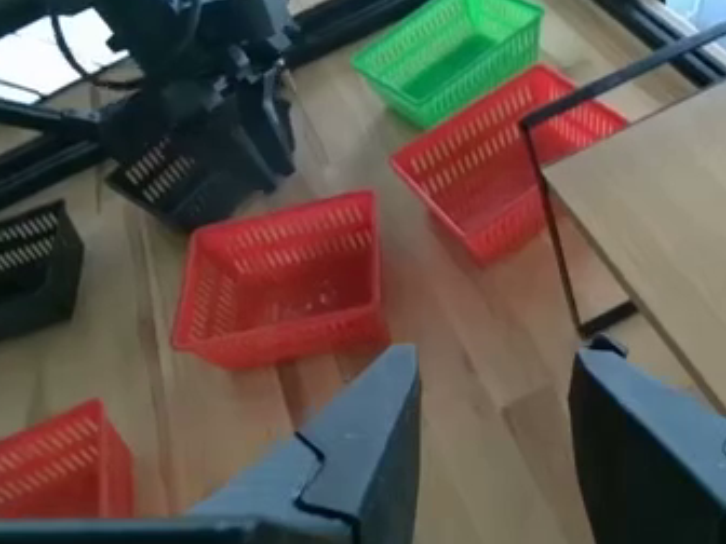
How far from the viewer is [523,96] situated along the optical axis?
1.878 feet

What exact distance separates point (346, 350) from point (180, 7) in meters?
0.265

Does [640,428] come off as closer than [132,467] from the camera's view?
Yes

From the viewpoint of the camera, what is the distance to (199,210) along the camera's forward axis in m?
0.641

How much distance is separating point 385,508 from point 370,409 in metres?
0.013

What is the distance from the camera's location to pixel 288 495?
0.204ft

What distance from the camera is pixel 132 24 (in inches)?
18.70

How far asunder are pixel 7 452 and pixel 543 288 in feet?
1.292

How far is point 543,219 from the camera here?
0.523 m

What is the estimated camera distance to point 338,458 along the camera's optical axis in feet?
0.225

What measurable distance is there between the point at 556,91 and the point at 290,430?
337 millimetres

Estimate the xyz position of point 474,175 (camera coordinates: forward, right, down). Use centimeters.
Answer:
(59.2, 9.6, -8.2)

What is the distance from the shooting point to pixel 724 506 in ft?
0.193

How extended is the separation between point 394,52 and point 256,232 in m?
0.233

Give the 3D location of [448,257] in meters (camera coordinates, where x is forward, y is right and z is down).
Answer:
(0.552, 0.069, -0.011)

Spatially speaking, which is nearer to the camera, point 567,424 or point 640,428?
point 640,428

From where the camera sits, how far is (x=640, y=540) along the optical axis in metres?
0.076

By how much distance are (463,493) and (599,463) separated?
364 mm

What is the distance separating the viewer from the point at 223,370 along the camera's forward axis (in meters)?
0.556

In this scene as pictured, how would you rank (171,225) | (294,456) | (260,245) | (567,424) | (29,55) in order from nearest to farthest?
(294,456), (567,424), (260,245), (171,225), (29,55)

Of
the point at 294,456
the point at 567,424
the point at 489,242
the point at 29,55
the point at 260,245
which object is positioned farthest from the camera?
the point at 29,55

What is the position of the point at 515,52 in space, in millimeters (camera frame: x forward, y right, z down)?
(619, 138, -198)
